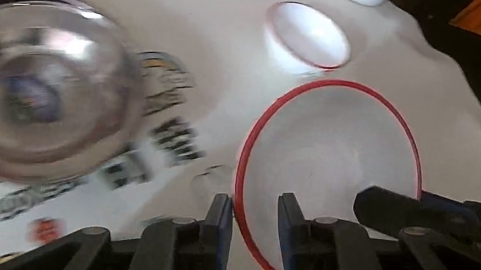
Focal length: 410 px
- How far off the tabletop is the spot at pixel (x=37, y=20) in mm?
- Roughly 23 mm
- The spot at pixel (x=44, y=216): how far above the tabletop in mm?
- Roughly 0 mm
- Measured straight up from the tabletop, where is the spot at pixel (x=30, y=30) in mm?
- Roughly 19 mm
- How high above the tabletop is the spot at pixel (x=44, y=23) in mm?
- Roughly 22 mm
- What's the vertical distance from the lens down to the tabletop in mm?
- Roughly 253 mm
